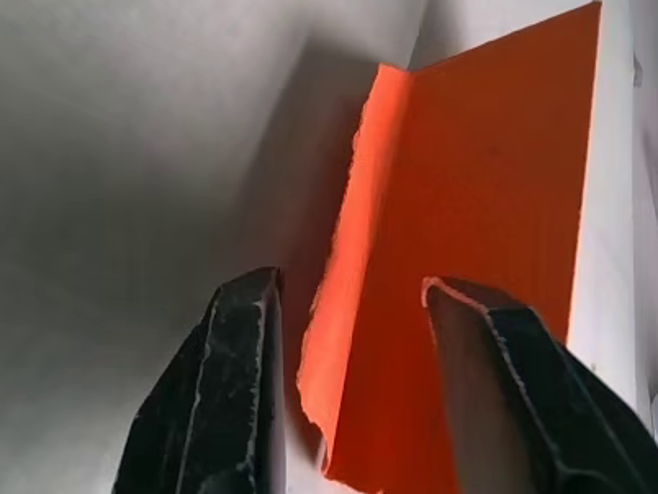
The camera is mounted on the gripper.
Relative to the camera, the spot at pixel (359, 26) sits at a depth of 15.7 cm.
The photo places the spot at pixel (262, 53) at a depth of 12.8 cm.
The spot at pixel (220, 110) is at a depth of 11.7 cm.
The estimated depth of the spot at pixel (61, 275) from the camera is 8.9 cm.
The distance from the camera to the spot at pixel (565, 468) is 6.2 cm.
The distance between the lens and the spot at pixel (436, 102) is 15.8 cm.
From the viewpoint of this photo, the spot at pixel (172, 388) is 7.2 cm away.
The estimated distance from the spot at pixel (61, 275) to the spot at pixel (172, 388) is 2.9 cm.
